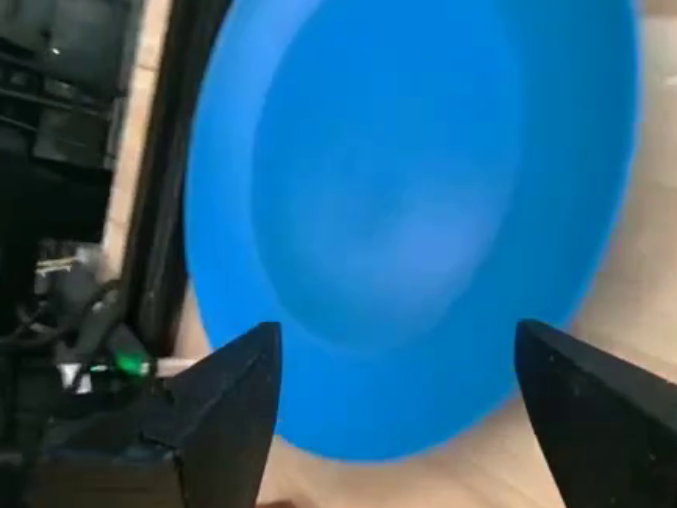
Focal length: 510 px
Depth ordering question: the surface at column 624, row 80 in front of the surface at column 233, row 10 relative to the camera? yep
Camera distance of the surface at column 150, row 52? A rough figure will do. 41 centimetres
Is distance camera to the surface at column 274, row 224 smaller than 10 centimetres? nope
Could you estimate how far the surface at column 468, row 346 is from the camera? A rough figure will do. 16 centimetres
